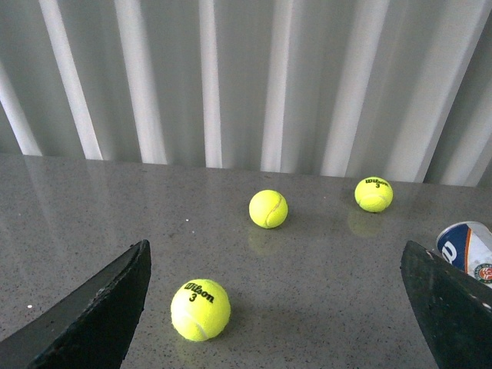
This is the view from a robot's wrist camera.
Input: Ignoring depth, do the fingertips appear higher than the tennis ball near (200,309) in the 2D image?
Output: Yes.
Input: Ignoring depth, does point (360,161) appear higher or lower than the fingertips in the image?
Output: Higher.
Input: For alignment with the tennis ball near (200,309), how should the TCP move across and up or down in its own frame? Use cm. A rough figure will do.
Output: Left 6 cm, down 21 cm.
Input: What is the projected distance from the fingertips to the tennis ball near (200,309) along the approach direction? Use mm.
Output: 143 mm.
